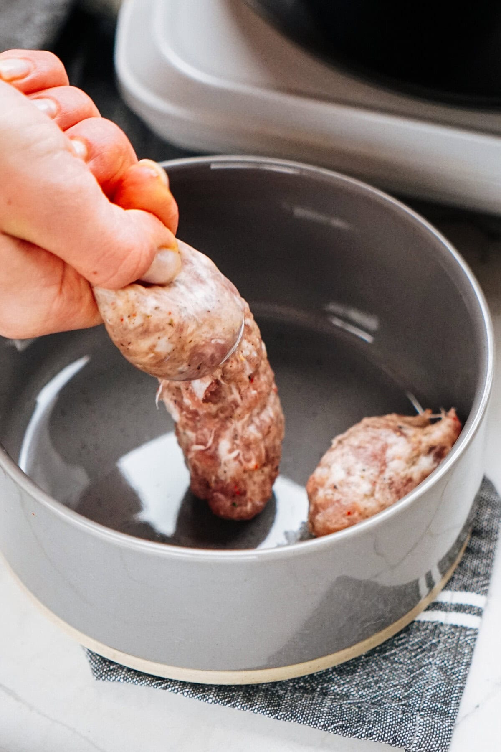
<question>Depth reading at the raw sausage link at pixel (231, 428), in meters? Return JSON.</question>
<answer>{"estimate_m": 0.440}</answer>
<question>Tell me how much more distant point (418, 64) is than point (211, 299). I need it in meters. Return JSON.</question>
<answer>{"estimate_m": 0.106}</answer>
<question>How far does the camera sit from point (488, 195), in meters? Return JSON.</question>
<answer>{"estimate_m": 0.502}</answer>
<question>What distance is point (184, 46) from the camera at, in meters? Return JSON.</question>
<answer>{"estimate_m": 0.532}</answer>
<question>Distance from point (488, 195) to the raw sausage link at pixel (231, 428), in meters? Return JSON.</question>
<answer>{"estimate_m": 0.161}</answer>
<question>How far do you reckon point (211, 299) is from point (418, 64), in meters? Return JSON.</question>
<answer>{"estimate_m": 0.172}</answer>
